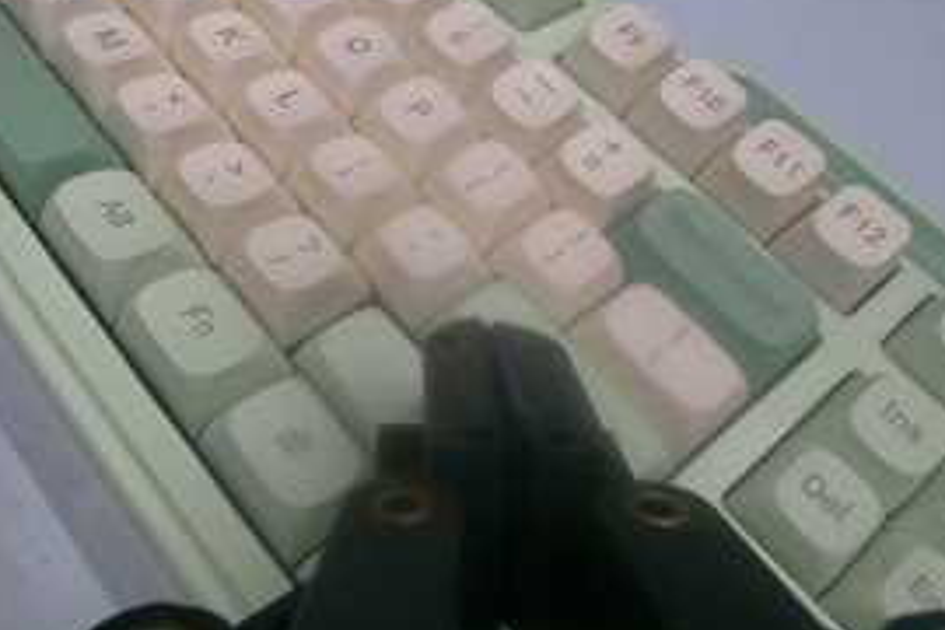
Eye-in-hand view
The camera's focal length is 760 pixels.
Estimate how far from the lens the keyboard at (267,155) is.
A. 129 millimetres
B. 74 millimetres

A

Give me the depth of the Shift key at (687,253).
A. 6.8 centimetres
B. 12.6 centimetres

B

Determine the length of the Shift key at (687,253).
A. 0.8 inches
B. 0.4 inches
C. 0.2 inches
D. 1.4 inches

D

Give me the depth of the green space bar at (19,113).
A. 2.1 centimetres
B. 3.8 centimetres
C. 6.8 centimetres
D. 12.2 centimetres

D

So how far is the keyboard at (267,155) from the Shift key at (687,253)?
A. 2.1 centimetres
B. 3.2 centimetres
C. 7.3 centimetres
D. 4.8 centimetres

C

